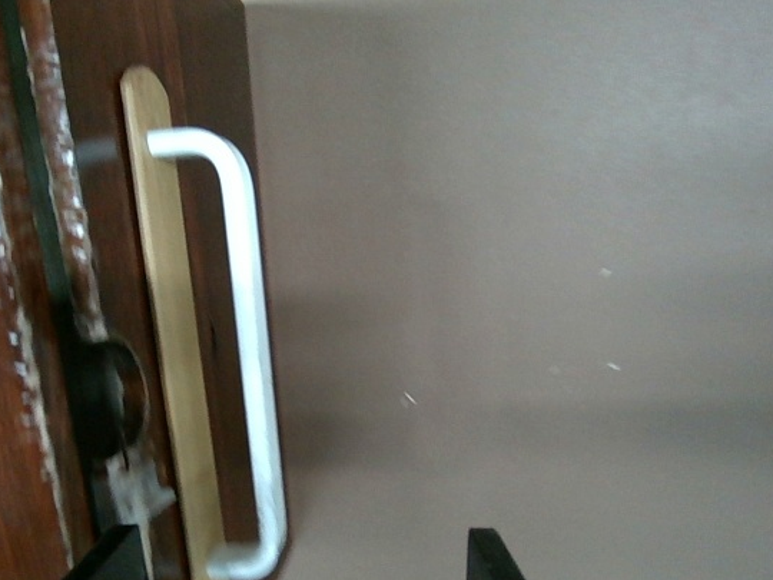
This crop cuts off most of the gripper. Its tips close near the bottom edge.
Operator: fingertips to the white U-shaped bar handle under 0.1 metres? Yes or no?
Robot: yes
